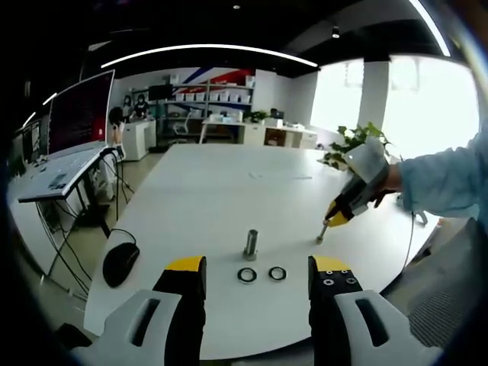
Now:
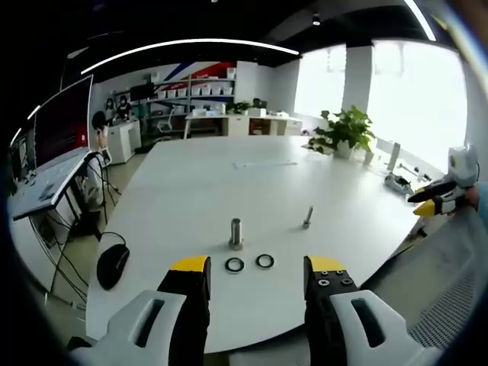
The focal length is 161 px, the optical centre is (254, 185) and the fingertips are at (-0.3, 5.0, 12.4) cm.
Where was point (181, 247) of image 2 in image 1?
[193, 252]
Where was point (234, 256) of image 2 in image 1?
[247, 266]
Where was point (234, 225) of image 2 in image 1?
[251, 236]
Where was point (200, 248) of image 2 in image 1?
[212, 255]
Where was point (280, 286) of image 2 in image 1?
[290, 299]
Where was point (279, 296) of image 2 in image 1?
[288, 309]
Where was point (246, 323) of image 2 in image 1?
[254, 333]
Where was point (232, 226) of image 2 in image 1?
[248, 236]
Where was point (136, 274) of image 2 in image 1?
[145, 274]
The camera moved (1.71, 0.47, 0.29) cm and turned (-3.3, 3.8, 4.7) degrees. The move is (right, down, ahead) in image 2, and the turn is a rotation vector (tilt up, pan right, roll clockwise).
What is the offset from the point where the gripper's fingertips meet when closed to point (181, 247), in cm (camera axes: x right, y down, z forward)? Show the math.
In image 1: (193, 252)
Lens distortion: too large to triangulate
Estimated depth ≈ 29.1 cm
Right of the camera ≈ -15.2 cm
Down from the camera ≈ 12.8 cm
Offset = (right, down, depth) - fingertips = (-15.2, 12.8, 29.1) - (-0.3, 5.0, 12.4) = (-14.9, 7.8, 16.7) cm
Is that point where the fingertips would close? no
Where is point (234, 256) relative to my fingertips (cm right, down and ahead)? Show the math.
In image 1: (247, 266)
Lens distortion: small
Without the rotation = (247, 266) rotated by (3.3, -3.8, -4.7) degrees = (243, 256)
Disparity in x = 243 - 234 = 9 px, too small to triangulate
Estimated depth ≈ 29.0 cm
Right of the camera ≈ -3.9 cm
Down from the camera ≈ 13.7 cm
Offset = (right, down, depth) - fingertips = (-3.9, 13.7, 29.0) - (-0.3, 5.0, 12.4) = (-3.6, 8.7, 16.6) cm
Is that point where the fingertips would close? no
